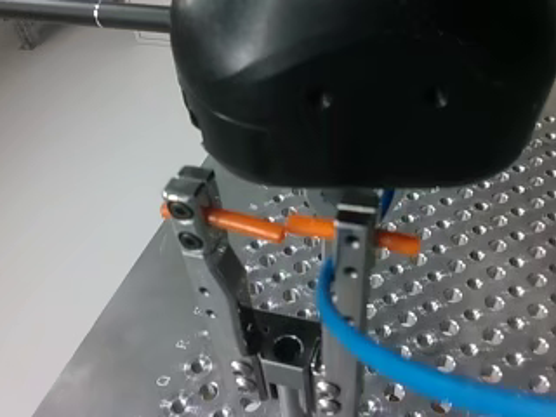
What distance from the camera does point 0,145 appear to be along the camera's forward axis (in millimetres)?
1670

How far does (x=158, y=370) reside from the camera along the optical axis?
248 mm

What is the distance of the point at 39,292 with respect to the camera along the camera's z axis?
4.145 ft

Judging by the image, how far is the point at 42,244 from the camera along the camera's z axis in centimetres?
136.6

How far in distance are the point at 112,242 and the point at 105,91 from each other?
0.690 metres

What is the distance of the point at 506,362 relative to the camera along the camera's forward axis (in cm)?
23.5

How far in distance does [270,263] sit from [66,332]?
1.031 m

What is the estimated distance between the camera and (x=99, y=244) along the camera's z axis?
135.2 centimetres

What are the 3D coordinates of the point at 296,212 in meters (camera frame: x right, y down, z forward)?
(0.011, 0.003, 0.318)

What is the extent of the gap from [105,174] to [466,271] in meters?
1.388

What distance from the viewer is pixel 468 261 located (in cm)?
27.9

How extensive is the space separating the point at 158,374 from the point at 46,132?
1617 millimetres

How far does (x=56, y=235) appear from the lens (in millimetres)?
1384

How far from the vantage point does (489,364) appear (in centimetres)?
23.4

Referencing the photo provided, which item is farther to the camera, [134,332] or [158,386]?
[134,332]

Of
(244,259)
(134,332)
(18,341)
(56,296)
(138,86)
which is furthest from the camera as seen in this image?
(138,86)

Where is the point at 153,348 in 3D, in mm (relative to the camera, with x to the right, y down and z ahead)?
(-60, 68, 257)

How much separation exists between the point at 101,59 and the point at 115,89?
22.6 centimetres

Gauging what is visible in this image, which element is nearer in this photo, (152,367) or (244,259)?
(152,367)

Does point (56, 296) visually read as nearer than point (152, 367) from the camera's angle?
No

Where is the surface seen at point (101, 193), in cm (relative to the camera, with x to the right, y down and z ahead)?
(-47.9, -4.0, 147.4)

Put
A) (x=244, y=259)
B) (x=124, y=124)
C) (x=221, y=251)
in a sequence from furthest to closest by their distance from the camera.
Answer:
(x=124, y=124) > (x=244, y=259) > (x=221, y=251)

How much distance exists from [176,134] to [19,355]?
0.752 meters
